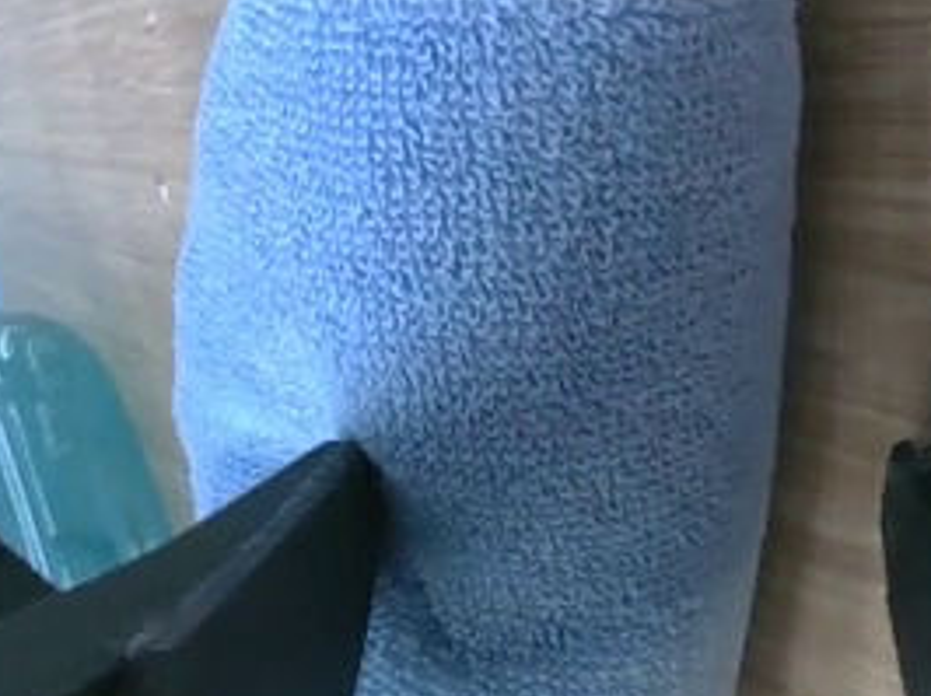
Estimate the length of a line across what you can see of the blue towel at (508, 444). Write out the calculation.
Physical size ≈ 7.2 cm
Edges: (180, 425), (771, 460)
Size in pixels = sqrt((771 - 180)^2 + (460 - 425)^2) = 592 px
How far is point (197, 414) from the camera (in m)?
0.164
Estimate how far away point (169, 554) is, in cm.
10.8
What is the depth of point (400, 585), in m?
0.147
